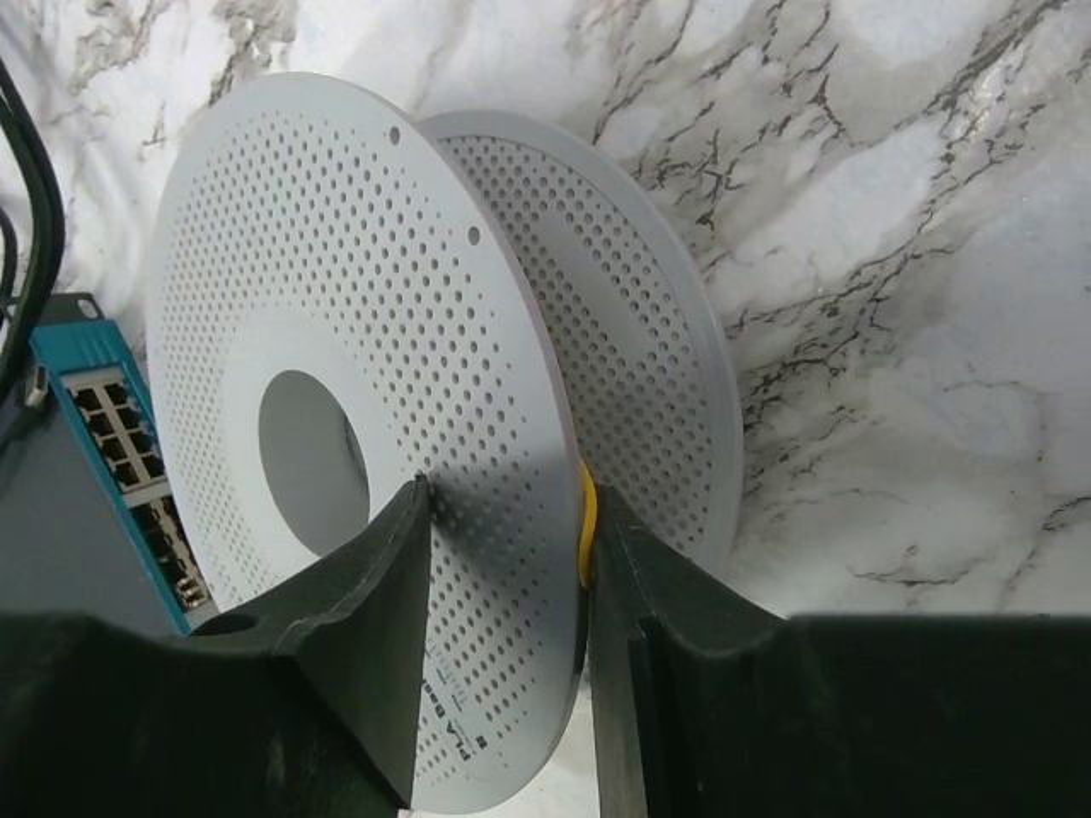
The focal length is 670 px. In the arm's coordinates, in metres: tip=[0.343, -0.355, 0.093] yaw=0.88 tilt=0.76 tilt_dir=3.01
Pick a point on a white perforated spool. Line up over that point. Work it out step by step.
White perforated spool: at (616, 280)
Where the gripper would land: (521, 501)
Offset right in the picture ≈ -0.003 m
Offset up in the picture ≈ 0.046 m
Picture right, in the arm's axes = (cos(yaw), sin(yaw)) = (cos(0.88), sin(0.88)) = (0.637, 0.771)
Picture up, in the arm's axes = (-sin(yaw), cos(yaw)) = (-0.771, 0.637)
Move = offset right × picture right + offset up × picture up = -0.003 × (0.637, 0.771) + 0.046 × (-0.771, 0.637) = (-0.037, 0.027) m
New position = tip + move = (0.343, -0.355) + (-0.037, 0.027) = (0.306, -0.328) m
Length of the move = √((-0.037)² + 0.027²) = 0.046 m
Lined up before moving (within 0.02 m)? 0.046 ≥ 0.02, so no
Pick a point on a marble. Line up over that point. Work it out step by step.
Marble: at (870, 166)
Where the gripper would land: (521, 501)
Offset right in the picture ≈ 0.061 m
Offset up in the picture ≈ 0.075 m
Picture right, in the arm's axes = (cos(yaw), sin(yaw)) = (cos(0.88), sin(0.88)) = (0.637, 0.771)
Picture up, in the arm's axes = (-sin(yaw), cos(yaw)) = (-0.771, 0.637)
Move = offset right × picture right + offset up × picture up = 0.061 × (0.637, 0.771) + 0.075 × (-0.771, 0.637) = (-0.019, 0.095) m
New position = tip + move = (0.343, -0.355) + (-0.019, 0.095) = (0.324, -0.260) m
Length of the move = √((-0.019)² + 0.095²) = 0.097 m
Lined up before moving (within 0.02 m)? 0.097 ≥ 0.02, so no
